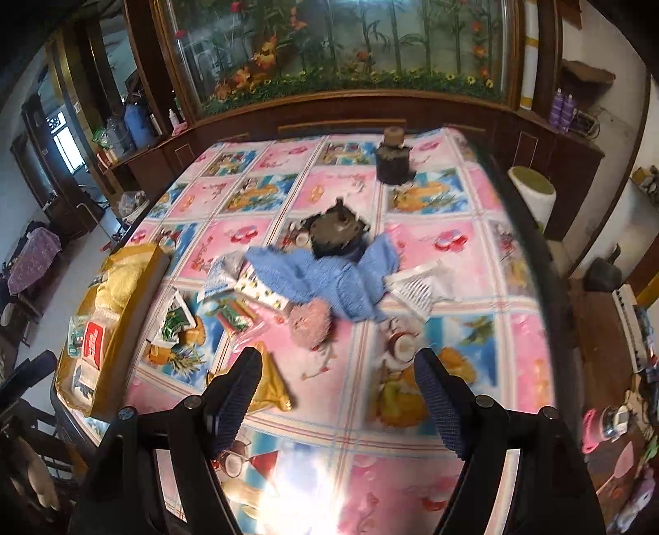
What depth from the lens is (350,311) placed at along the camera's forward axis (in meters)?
0.244

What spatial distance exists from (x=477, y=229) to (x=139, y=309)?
0.496 meters

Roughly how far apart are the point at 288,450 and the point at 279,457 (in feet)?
0.039

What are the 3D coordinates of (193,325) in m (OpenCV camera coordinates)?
(-0.184, 0.055, 0.287)

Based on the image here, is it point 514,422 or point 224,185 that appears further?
point 224,185

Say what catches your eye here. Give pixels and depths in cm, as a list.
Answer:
- fuzzy pink ball (310, 325): 23.4 cm
- crumpled blue knitted cloth (330, 276): 24.1 cm

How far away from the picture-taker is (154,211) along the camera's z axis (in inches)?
18.51

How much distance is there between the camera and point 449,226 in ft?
1.065

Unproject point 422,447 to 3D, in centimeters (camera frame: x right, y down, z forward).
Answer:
(7.7, 14.6, 18.1)

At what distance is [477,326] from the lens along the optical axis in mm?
234

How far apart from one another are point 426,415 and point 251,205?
1.375 feet

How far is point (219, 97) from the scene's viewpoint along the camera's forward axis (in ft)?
3.513

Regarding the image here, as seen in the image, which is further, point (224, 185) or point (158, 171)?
point (158, 171)

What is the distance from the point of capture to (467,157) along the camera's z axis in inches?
15.91

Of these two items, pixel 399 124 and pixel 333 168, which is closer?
pixel 333 168

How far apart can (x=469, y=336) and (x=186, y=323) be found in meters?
0.334

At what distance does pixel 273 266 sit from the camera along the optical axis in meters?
0.268

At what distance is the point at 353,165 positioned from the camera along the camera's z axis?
465 millimetres
